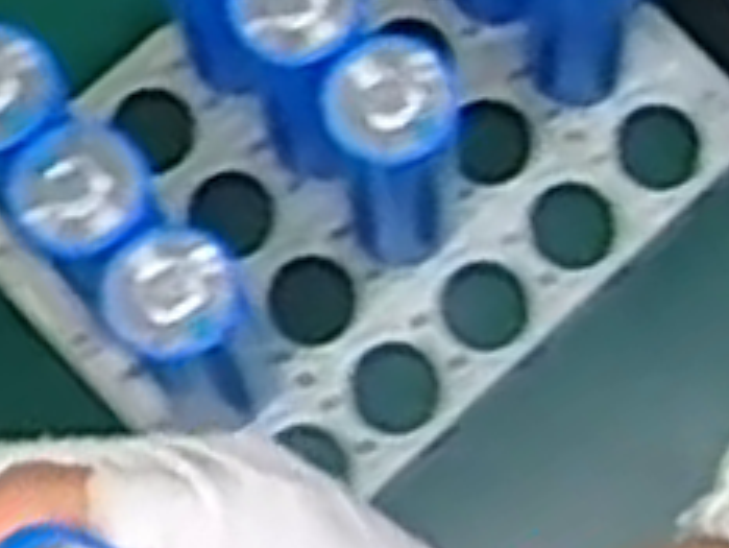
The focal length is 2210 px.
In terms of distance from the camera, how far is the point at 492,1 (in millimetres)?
788

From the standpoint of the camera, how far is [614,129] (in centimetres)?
78.9

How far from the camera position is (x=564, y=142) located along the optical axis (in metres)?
0.788

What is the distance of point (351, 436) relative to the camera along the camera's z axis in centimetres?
76.2

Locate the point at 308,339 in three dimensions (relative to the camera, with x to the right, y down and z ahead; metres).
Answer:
(-0.020, 0.023, 0.780)

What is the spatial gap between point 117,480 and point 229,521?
0.021m

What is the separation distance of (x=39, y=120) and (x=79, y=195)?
0.027m

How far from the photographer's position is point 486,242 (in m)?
0.779

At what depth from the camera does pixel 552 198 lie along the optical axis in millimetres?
792

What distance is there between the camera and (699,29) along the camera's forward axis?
2.574 feet

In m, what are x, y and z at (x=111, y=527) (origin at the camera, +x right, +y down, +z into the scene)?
(-0.043, 0.043, 0.382)

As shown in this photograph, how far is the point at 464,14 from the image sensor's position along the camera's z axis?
79.6 centimetres

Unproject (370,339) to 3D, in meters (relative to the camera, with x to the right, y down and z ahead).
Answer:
(0.002, 0.023, 0.775)

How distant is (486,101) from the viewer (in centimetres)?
79.5

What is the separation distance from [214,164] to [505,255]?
0.109m
